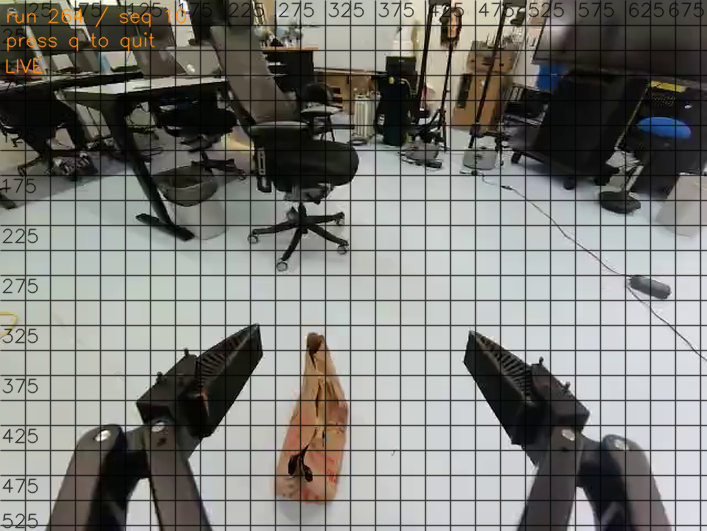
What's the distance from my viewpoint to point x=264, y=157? Roughly 1.17 m.
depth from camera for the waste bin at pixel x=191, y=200 Roughly 1.60 m.
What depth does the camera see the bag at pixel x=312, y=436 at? Roughly 0.63 m.
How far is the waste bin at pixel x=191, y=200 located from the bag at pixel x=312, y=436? Roughly 1.59 m.
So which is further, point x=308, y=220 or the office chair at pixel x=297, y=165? Point x=308, y=220.
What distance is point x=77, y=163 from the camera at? Roughly 2.72 m.
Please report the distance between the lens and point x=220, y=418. Roughly 0.13 m.
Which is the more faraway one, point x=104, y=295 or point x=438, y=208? Point x=438, y=208.
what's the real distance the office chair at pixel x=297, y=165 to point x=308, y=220 Roughly 0.48 m.
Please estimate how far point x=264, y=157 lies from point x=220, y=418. Roughly 1.25 m.
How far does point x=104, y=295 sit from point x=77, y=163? Roughly 2.52 m.
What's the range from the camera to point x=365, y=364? Roughly 1.12 m.
